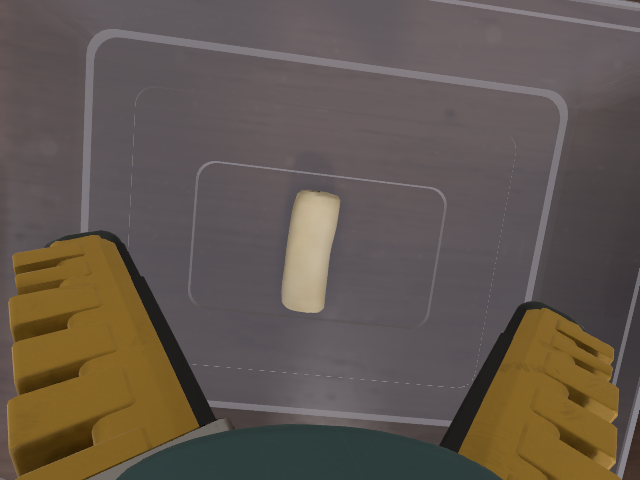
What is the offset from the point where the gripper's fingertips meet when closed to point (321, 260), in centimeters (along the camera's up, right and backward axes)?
(0.9, 0.1, -10.6)

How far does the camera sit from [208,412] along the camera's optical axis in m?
0.064

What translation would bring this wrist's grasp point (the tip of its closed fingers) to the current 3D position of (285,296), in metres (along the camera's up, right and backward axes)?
(-0.013, -0.021, -0.111)

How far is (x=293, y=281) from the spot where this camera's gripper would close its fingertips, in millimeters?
107

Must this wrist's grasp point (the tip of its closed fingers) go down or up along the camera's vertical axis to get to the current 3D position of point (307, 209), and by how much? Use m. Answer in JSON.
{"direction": "up", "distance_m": 0.039}

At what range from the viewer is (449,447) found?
0.216 feet

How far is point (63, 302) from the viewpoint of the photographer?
7.5 cm

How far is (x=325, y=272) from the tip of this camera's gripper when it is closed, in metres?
0.110

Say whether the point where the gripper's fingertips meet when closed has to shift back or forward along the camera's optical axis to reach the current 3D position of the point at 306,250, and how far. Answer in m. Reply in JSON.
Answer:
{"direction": "forward", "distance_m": 0.103}

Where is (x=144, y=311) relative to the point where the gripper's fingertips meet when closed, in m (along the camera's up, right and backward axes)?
(0.006, -0.037, 0.036)

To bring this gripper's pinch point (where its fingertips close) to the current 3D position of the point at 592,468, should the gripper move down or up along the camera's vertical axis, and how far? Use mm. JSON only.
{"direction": "down", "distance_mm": 18}

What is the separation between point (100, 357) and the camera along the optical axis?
6.6 cm

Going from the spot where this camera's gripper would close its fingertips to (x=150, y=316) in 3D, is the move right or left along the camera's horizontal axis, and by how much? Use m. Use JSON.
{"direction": "left", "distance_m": 0.036}

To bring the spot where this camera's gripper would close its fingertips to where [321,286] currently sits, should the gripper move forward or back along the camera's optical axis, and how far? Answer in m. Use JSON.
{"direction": "forward", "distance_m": 0.110}

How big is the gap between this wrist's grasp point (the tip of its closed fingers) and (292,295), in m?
0.110

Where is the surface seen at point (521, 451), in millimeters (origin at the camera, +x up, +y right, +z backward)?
(-36, 34, -65)

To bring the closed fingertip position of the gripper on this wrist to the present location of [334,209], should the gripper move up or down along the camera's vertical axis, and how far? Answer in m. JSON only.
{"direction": "up", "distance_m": 0.039}

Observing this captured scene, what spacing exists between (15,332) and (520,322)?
0.381 feet
